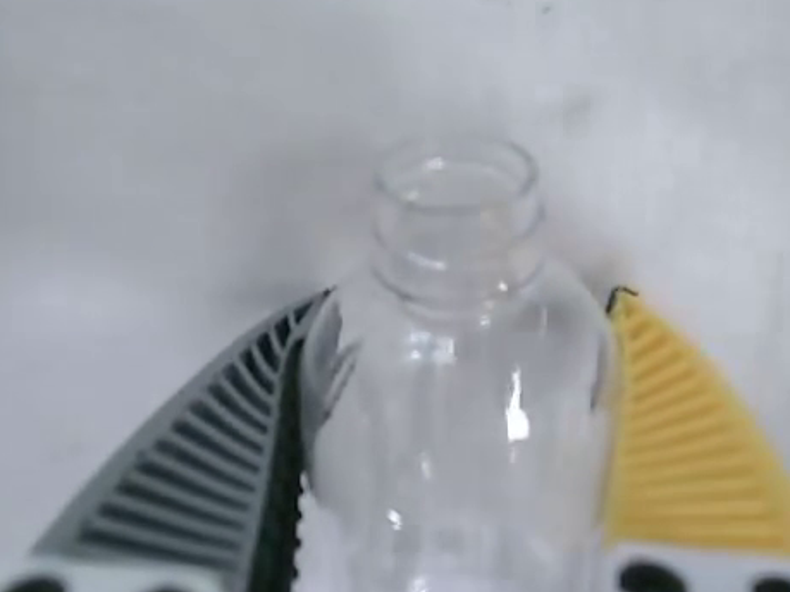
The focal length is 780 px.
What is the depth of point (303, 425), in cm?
10.4
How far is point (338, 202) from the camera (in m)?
0.130
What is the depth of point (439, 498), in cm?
10.1
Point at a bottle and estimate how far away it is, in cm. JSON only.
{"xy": [462, 376], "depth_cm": 10.7}
